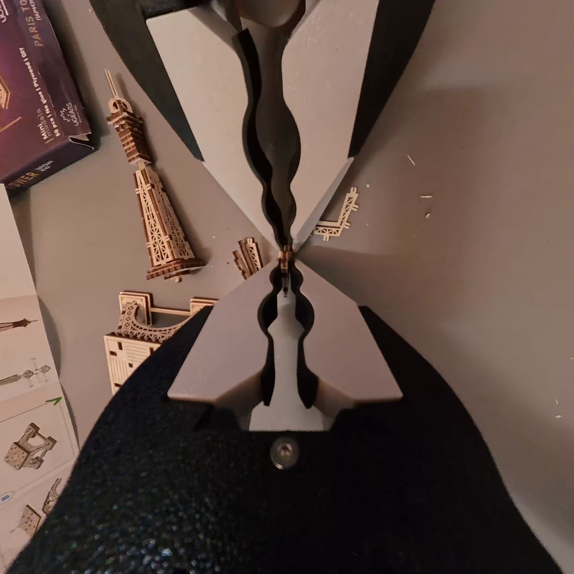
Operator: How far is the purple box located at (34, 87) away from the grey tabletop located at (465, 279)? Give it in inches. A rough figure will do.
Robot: 11
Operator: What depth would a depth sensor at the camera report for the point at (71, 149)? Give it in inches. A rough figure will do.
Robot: 6
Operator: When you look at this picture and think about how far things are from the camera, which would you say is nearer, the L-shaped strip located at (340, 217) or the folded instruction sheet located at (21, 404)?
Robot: L-shaped strip
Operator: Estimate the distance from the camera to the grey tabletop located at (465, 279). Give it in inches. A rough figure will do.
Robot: 5
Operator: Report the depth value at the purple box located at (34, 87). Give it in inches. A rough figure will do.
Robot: 6
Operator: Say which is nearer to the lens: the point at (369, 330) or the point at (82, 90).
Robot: point at (369, 330)
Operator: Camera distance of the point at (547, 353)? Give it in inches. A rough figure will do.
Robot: 5
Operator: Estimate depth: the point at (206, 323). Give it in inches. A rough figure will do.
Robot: 3
